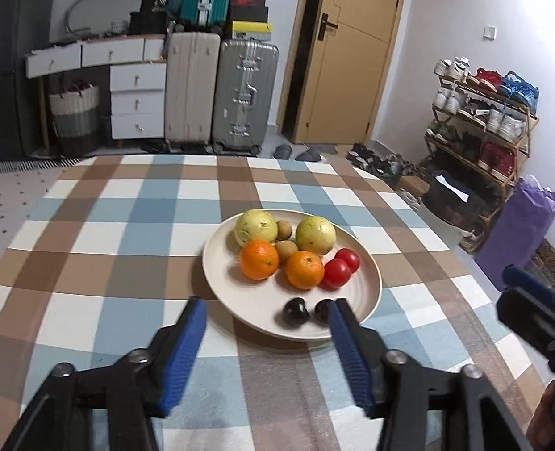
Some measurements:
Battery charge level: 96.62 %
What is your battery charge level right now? My battery charge level is 96.62 %.
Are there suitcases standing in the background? Yes, against the wall.
The spot at (346, 138) nearer to the lens than the spot at (354, 290)? Reply YES or NO. NO.
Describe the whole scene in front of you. A round, light-coloured plate holding green, orange, brown, red and black fruit-like items sits on a table with a striped and checked covering. Behind it are suitcases, white drawers and a wooden door, with a rack full of shoes on the right. Black gripper fingers with blue parts reach in from the bottom of the view.
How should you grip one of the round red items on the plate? Gently, with light, even pressure.
